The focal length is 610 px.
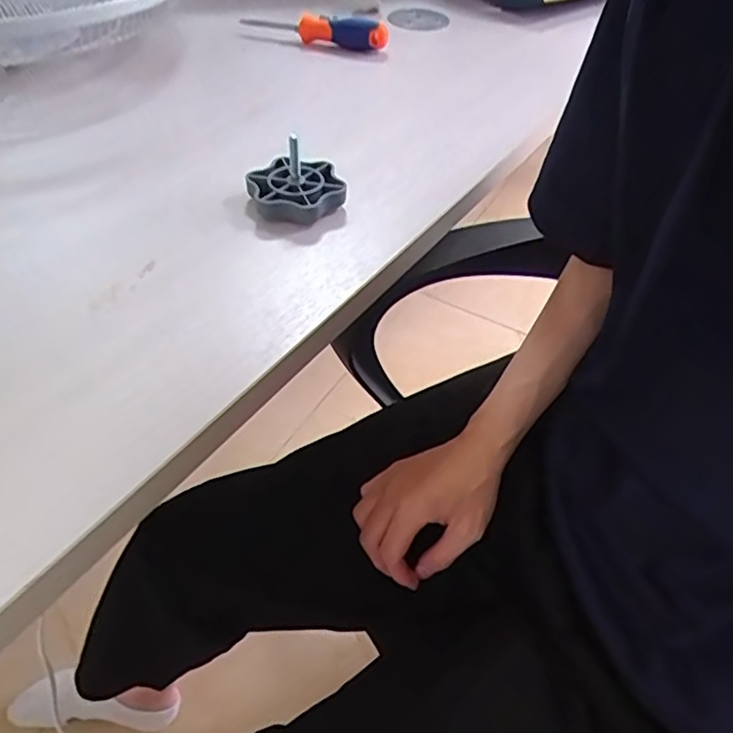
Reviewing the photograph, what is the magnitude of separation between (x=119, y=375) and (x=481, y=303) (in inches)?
47.19

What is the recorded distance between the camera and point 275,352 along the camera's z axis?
1.243ft

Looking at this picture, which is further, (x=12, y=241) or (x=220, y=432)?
(x=12, y=241)

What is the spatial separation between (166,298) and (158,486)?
0.142 metres

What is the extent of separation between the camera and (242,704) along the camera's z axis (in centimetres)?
89.8

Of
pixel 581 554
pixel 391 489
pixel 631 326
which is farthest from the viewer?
pixel 391 489

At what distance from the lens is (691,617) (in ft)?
1.353

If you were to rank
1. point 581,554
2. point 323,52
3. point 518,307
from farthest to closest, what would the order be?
point 518,307 > point 323,52 > point 581,554

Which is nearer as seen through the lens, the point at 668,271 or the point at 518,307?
the point at 668,271

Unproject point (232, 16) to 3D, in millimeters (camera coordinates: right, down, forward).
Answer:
(-158, -414, 723)

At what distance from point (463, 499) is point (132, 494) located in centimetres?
26.3

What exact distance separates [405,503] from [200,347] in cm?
20.8

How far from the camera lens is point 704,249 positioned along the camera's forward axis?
1.084ft

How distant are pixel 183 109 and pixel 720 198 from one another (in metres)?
0.474

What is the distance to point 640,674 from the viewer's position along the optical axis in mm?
415

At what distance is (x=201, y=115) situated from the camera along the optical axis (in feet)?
1.870

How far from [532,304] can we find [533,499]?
106.7 cm

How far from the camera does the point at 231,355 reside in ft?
1.235

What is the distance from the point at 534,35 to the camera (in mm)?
786

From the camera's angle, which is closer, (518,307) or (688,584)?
(688,584)

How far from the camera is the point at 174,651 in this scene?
64.9 centimetres

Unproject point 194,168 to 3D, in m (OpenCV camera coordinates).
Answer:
(-0.151, -0.175, 0.538)

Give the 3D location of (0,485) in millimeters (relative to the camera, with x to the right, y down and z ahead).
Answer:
(-185, 60, 309)
